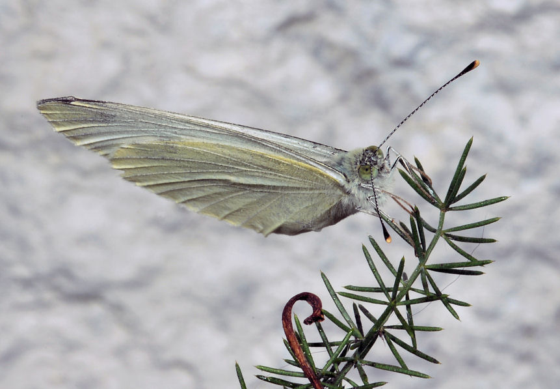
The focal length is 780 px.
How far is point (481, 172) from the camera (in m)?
0.088
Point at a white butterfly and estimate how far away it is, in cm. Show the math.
Pixel: (229, 165)
Endpoints: (40, 110), (385, 198)
Span in pixels = √((385 − 40)² + (198 − 110)²) = 356 px
Actual span ≈ 3.1 cm
Depth = focal length × actual span / span in pixels = 780 × 3.1 / 356 = 6.8 cm
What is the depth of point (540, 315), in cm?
8.7
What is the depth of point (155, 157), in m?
0.069
